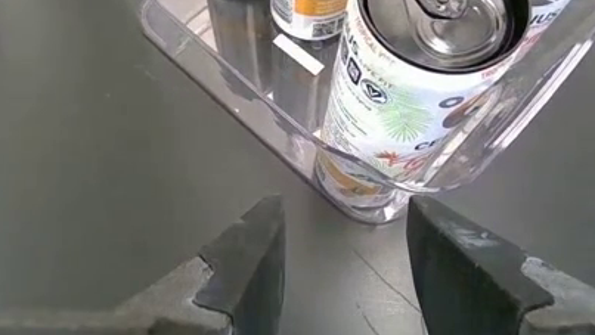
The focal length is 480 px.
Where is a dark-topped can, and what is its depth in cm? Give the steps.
Location: (437, 2)
Edge pixels: (347, 16), (487, 86)
Size in pixels = √((487 − 347)² + (86 − 16)²) = 157 px
True size ≈ 5.0 cm
Depth = focal length × true size ÷ size in pixels = 480 × 5.0 ÷ 157 = 15.3 cm
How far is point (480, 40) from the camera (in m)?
0.15
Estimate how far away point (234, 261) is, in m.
0.07
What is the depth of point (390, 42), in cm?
14.6
